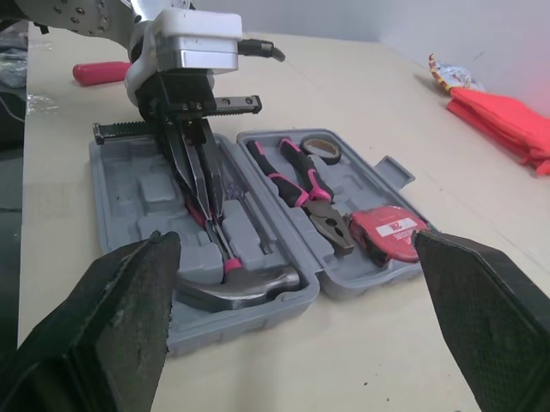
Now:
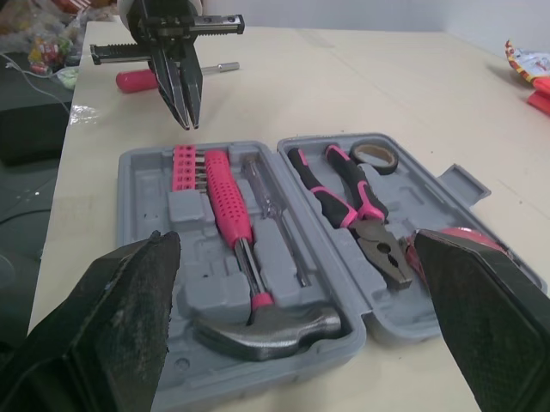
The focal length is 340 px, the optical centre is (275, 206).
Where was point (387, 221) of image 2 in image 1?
[333, 202]
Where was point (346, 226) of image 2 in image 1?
[300, 205]
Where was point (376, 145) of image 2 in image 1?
[323, 139]
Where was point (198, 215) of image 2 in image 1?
[169, 198]
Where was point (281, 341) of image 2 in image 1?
[251, 294]
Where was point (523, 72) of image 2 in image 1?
[443, 82]
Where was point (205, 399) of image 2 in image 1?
[192, 340]
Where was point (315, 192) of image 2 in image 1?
[272, 178]
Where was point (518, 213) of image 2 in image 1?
[437, 196]
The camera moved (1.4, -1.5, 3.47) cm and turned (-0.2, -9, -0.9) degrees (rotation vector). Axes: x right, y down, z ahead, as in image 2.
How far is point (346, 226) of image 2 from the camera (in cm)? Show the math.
In image 1: (300, 205)
Lens distortion: small
Without the rotation = (300, 205) rotated by (0.2, 9, 0.9) degrees = (355, 205)
Parallax in y = 205 − 226 = -21 px
Pixels from centre = 205 − 206 = -1 px
Depth = (focal length × move down − pixels from centre × move ahead) / parallax = (340 × (-1.5) − (-1) × 3.47) / (-21) = (-510 − (-3.47)) / (-21) = -506.53 / (-21) = 24.1 cm
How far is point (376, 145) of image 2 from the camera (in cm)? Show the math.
In image 1: (323, 139)
Lens distortion: small
Without the rotation = (323, 139) rotated by (0.2, 9, 0.9) degrees = (380, 137)
Parallax in y = 137 − 145 = -8 px, too small to triangulate
Depth by eye ≈ 33.0 cm
